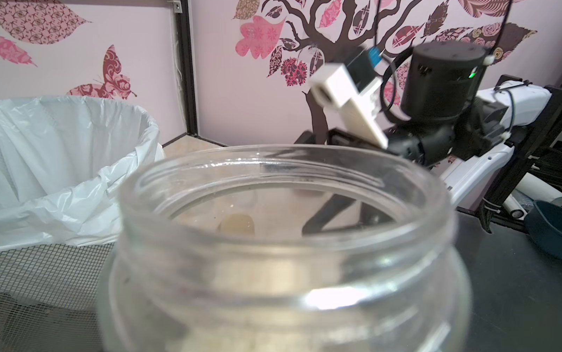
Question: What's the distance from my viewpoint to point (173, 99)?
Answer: approximately 869 mm

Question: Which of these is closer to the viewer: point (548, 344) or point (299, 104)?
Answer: point (548, 344)

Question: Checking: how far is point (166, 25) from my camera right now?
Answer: approximately 748 mm

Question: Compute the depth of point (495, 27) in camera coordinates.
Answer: approximately 515 mm

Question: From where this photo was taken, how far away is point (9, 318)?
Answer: approximately 239 mm

